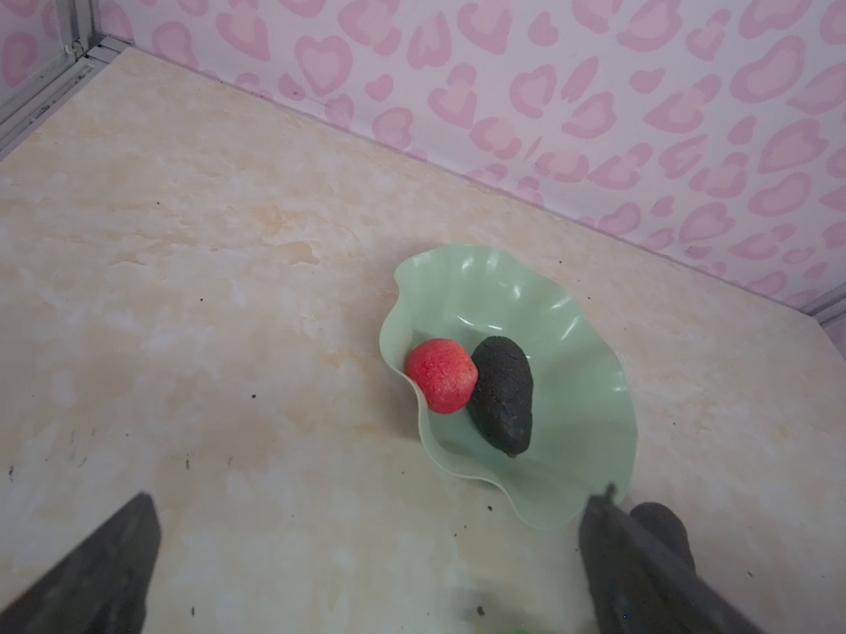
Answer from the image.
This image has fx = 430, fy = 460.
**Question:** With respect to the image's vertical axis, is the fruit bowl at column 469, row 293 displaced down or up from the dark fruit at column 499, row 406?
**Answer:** Up

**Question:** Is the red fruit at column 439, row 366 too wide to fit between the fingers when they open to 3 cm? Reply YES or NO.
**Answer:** YES

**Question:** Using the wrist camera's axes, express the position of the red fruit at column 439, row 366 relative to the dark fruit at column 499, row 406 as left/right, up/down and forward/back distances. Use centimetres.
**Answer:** Left 4.8 cm, up 3.1 cm and back 0.8 cm

